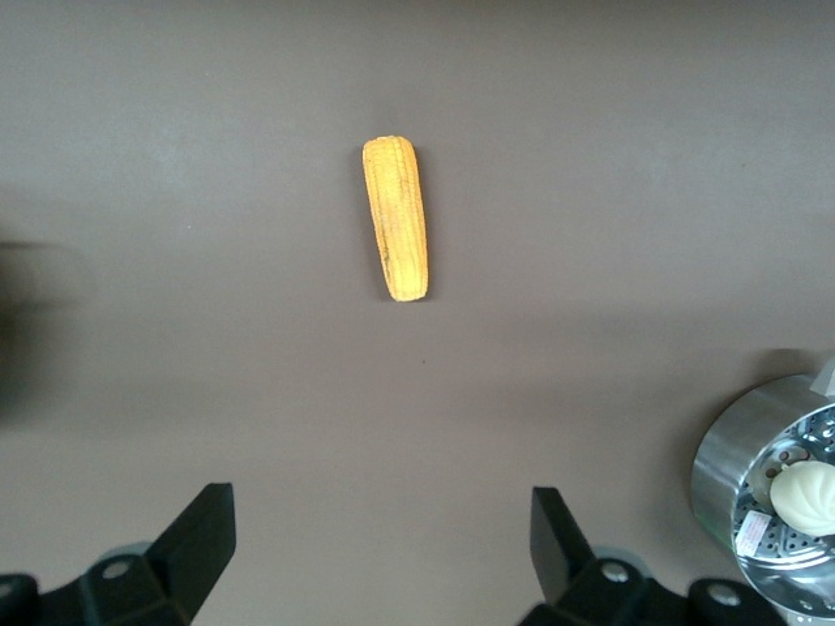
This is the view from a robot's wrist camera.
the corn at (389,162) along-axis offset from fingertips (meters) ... 0.31
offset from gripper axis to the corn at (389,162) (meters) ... 0.01 left, then 0.16 up
